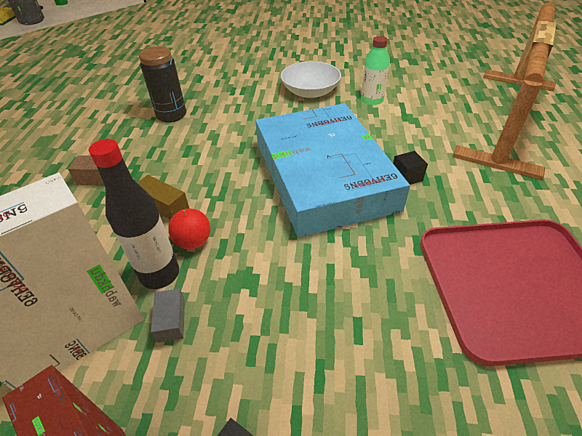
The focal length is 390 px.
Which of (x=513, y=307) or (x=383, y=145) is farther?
(x=383, y=145)

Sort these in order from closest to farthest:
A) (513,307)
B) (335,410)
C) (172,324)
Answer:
(335,410)
(172,324)
(513,307)

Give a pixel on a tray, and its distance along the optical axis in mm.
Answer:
(509, 289), 555 mm

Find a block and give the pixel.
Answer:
[164,196]

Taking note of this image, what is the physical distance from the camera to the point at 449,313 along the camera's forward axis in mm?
523

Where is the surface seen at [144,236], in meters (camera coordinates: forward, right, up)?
(0.496, -0.185, -0.023)

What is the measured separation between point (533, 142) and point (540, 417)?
22.21 inches

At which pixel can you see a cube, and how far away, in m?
(411, 166), 0.687 m

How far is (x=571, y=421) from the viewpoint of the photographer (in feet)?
1.437

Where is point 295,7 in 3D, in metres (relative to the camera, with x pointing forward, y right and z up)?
(1.378, 0.014, 0.739)

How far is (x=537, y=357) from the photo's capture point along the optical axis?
475mm

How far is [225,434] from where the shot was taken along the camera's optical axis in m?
0.419

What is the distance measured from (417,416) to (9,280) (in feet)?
1.482

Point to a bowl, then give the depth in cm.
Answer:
(311, 78), 99.1 cm

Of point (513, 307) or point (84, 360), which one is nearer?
point (84, 360)

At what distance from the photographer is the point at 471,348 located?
1.628ft

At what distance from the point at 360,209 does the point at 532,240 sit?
271 mm

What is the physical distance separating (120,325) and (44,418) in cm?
23.0

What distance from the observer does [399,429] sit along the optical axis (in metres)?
0.436

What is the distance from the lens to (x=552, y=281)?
0.562 metres

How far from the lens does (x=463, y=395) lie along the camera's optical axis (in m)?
0.460
